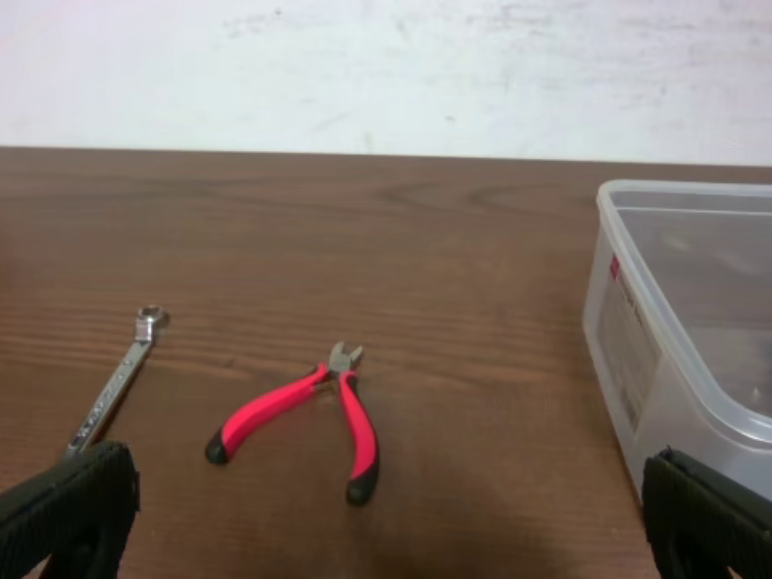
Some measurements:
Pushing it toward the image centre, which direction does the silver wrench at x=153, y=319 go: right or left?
Right

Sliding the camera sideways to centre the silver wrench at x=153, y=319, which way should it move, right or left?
Left

